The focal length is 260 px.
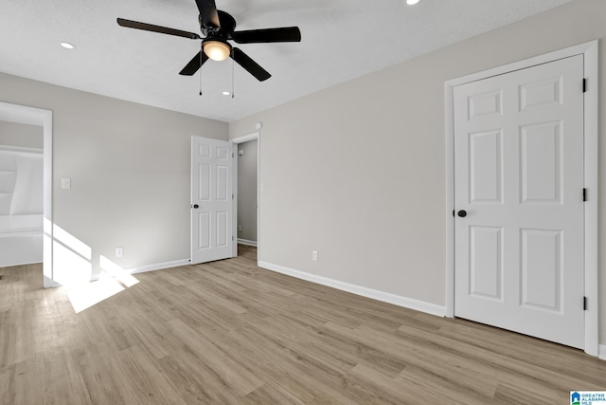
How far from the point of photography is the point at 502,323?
2195mm

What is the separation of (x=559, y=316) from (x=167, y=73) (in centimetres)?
433

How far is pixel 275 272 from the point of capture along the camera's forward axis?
4004 mm

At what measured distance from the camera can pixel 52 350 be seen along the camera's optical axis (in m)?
1.89

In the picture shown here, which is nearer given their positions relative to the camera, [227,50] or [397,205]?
[227,50]

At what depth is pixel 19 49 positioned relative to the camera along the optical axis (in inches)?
99.5

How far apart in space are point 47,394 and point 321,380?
60.8 inches

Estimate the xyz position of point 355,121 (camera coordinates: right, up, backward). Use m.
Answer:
(0.63, 0.96, -3.10)

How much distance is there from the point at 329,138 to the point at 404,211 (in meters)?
1.36

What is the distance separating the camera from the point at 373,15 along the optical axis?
207 cm

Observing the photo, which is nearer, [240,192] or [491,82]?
[491,82]

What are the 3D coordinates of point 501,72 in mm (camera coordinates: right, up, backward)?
(1672, 1093, -2193)

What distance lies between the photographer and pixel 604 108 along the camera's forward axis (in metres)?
1.81

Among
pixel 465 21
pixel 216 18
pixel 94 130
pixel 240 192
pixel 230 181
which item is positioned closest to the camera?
pixel 216 18

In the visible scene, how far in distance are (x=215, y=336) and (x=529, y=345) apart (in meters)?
2.41

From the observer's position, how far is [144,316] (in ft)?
8.05

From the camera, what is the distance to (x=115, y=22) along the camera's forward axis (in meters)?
2.15

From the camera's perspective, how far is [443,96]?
2479 millimetres

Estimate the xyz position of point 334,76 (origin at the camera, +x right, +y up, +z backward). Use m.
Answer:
(0.38, 1.49, -3.08)

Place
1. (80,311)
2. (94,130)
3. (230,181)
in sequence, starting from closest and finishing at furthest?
(80,311), (94,130), (230,181)

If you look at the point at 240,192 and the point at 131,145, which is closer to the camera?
the point at 131,145

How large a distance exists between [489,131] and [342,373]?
89.4 inches

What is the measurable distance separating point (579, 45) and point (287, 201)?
10.7 feet
